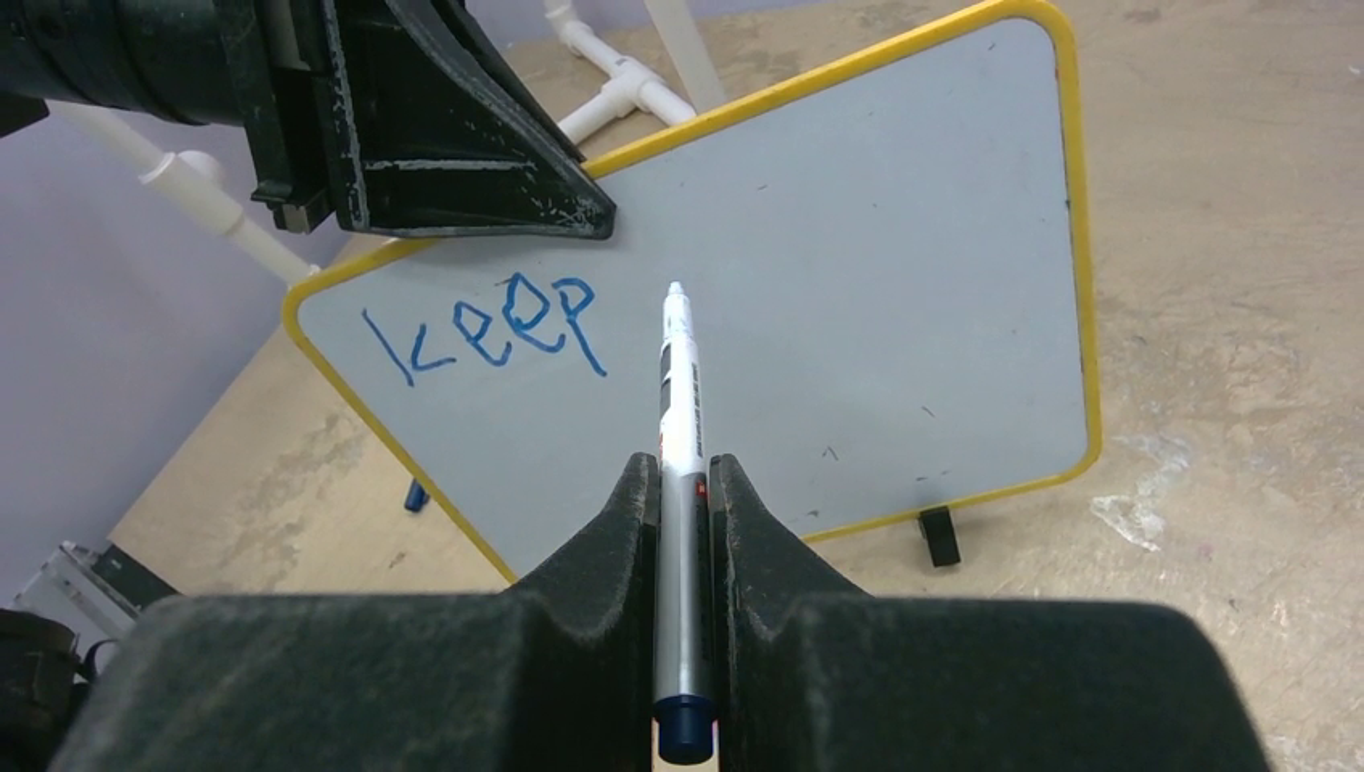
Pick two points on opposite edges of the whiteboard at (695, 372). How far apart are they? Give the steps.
True span ≈ 29.5 cm
Edge pixels: (423, 483), (1083, 216)
Span in the image = √((1083 - 423)² + (483 - 216)²) = 712 px
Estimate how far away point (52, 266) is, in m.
0.579
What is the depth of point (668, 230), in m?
0.245
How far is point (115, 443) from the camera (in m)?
0.635
